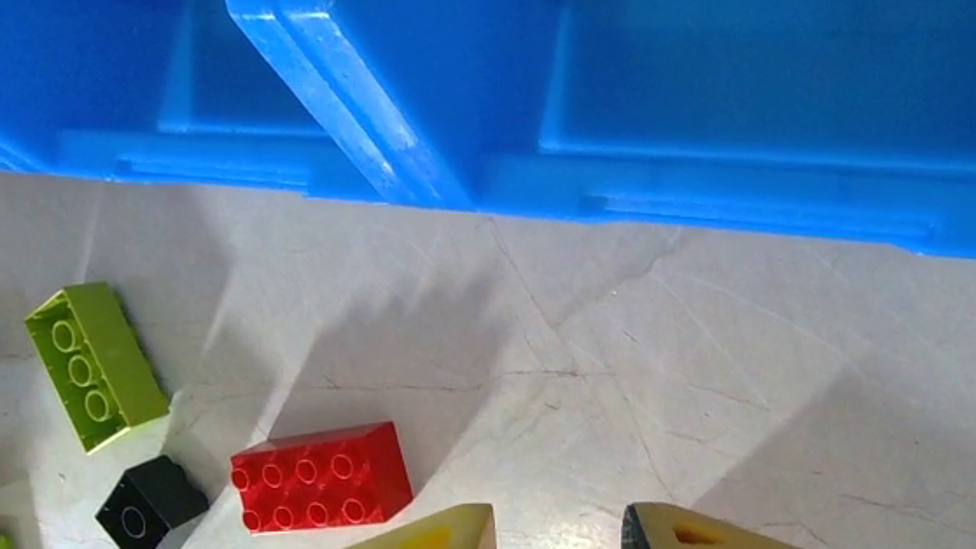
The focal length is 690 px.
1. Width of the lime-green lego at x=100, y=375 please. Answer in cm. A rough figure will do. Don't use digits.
four centimetres
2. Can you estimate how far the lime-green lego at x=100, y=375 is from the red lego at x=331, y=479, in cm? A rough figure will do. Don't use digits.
twelve centimetres
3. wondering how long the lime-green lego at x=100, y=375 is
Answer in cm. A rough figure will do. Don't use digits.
six centimetres
